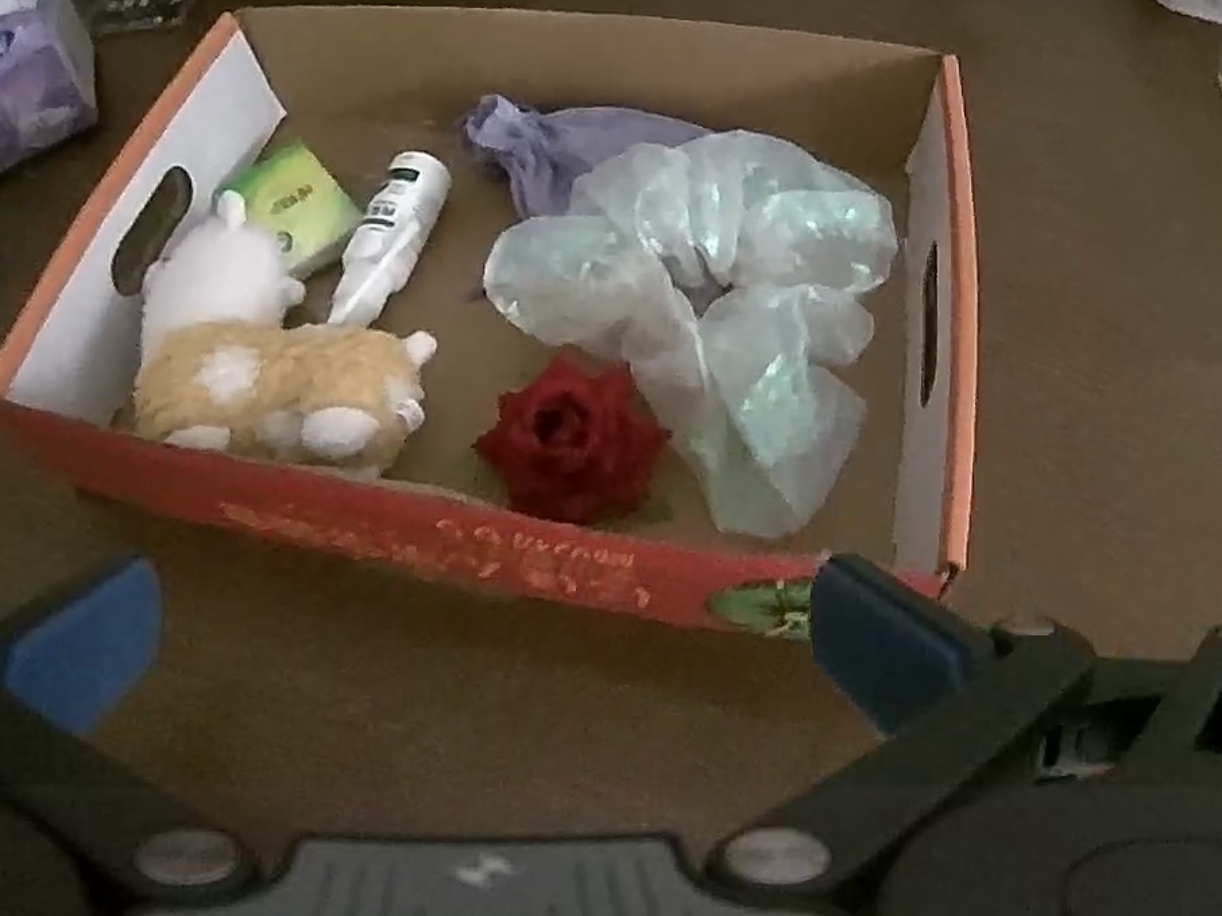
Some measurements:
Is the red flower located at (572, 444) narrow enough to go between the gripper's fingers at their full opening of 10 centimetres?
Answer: Yes.
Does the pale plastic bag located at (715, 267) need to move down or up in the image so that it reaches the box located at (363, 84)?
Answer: up
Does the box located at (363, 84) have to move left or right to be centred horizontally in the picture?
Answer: right
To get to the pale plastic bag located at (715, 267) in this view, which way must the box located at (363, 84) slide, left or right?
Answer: right
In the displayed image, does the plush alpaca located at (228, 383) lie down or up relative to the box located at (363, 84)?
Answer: down
